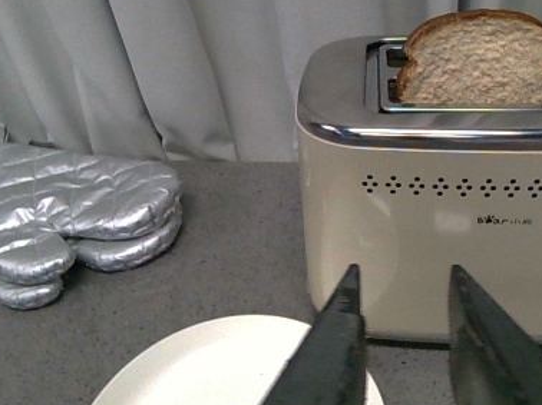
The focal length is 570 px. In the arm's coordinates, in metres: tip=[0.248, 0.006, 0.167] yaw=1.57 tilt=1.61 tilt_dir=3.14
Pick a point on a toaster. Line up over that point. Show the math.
Toaster: at (504, 202)
Where the gripper would land: below the picture
Offset right in the picture ≈ 0.080 m
Offset up in the picture ≈ 0.197 m
Picture right, in the arm's axes = (cos(yaw), sin(yaw)) = (cos(1.57), sin(1.57)) = (0.001, 1.000)
Picture up, in the arm's axes = (-sin(yaw), cos(yaw)) = (-1.000, 0.001)
Move = offset right × picture right + offset up × picture up = 0.080 × (0.001, 1.000) + 0.197 × (-1.000, 0.001) = (-0.197, 0.080) m
Goal = tip + move = (0.248, 0.006) + (-0.197, 0.080) = (0.051, 0.086) m
Distance to move = √((-0.197)² + 0.080²) = 0.213 m
Lined up before the move (within 0.02 m)? 0.213 ≥ 0.02, so no
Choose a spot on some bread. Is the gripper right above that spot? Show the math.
Bread: at (481, 60)
Where the gripper would land: below the picture
Offset right in the picture ≈ 0.073 m
Offset up in the picture ≈ 0.248 m
Picture right, in the arm's axes = (cos(yaw), sin(yaw)) = (cos(1.57), sin(1.57)) = (0.001, 1.000)
Picture up, in the arm's axes = (-sin(yaw), cos(yaw)) = (-1.000, 0.001)
Move = offset right × picture right + offset up × picture up = 0.073 × (0.001, 1.000) + 0.248 × (-1.000, 0.001) = (-0.248, 0.073) m
Goal = tip + move = (0.248, 0.006) + (-0.248, 0.073) = (0.000, 0.079) m
Distance to move = √((-0.248)² + 0.073²) = 0.259 m
Lined up (within 0.02 m)? 0.259 ≥ 0.02, so no
